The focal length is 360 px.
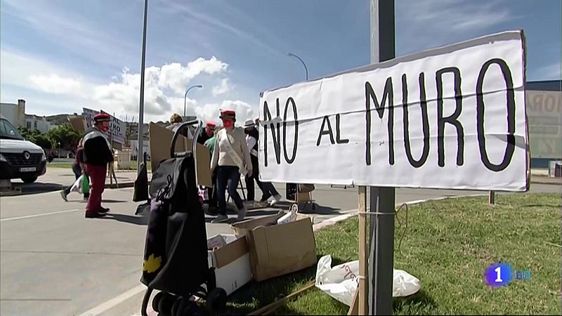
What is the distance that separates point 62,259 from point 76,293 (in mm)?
1058

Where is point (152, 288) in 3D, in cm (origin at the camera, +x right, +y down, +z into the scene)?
(-77, 78, 217)

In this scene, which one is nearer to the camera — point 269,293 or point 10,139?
point 269,293

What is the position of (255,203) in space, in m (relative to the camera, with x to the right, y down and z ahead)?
(-0.54, 0.96, 7.64)

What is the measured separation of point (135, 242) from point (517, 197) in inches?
326

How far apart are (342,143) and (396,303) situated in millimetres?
1057

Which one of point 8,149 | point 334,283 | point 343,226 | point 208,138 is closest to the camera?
point 334,283

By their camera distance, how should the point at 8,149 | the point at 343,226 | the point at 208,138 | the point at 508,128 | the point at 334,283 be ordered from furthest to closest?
the point at 8,149 → the point at 208,138 → the point at 343,226 → the point at 334,283 → the point at 508,128

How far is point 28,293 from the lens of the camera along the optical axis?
325 centimetres

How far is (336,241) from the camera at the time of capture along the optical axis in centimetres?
388

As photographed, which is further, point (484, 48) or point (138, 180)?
point (138, 180)

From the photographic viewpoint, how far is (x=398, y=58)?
139cm

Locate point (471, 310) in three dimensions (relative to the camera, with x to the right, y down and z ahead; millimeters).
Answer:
(776, 619, 1472)

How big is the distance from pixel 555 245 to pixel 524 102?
121 inches

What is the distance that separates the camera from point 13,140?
10.4m

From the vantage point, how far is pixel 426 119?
133 cm

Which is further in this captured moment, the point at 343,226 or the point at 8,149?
the point at 8,149

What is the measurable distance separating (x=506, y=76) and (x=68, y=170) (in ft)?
72.4

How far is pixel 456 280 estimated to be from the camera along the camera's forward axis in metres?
2.42

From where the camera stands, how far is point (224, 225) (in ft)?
17.8

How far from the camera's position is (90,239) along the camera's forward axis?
485cm

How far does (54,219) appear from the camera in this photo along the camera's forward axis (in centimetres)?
619

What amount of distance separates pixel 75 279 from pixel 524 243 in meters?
4.37
